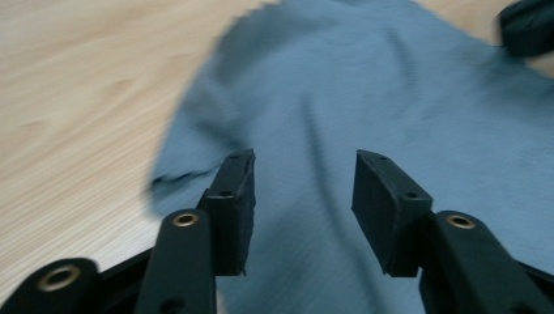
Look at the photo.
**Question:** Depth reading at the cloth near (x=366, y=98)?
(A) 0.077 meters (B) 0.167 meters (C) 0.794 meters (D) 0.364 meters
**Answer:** (B)

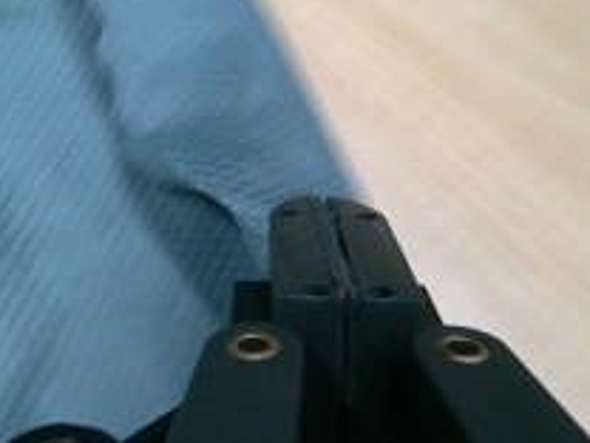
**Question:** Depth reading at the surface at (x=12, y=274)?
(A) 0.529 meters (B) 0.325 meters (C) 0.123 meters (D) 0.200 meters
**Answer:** (C)

